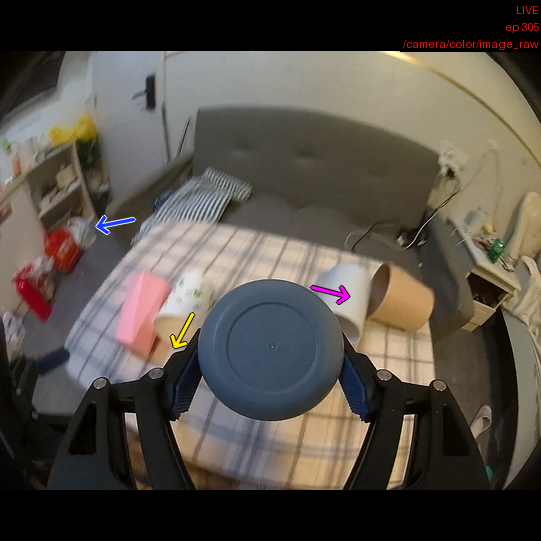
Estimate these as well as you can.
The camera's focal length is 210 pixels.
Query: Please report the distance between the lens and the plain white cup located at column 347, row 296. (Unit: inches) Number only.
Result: 9.3
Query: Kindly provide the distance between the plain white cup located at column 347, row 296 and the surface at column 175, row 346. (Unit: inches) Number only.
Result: 8.9
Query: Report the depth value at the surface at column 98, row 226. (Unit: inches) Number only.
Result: 51.3
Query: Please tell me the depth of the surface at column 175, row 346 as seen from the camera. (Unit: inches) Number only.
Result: 9.6
